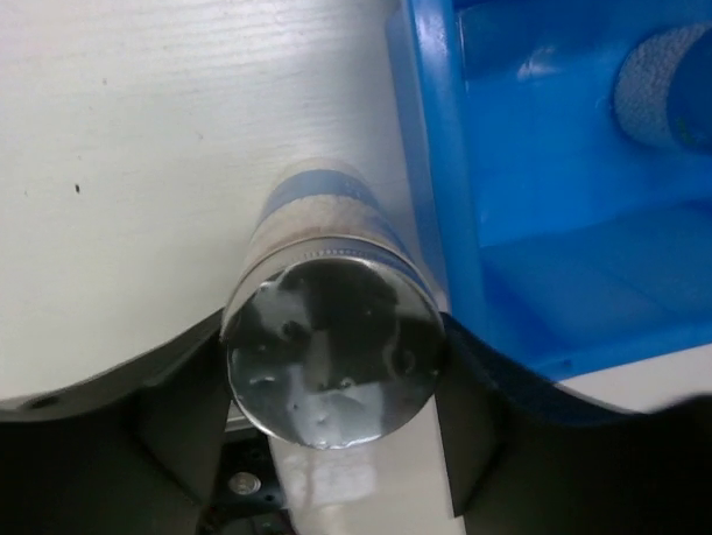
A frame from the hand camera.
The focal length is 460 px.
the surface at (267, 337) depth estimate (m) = 0.110
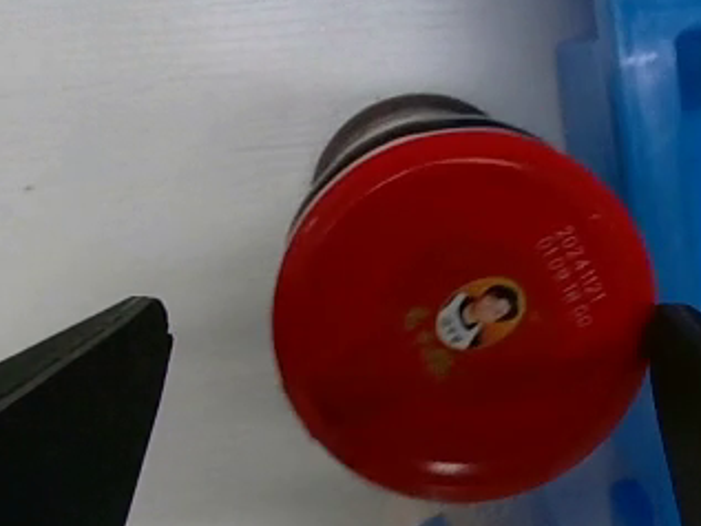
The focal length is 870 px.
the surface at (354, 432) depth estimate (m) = 0.149
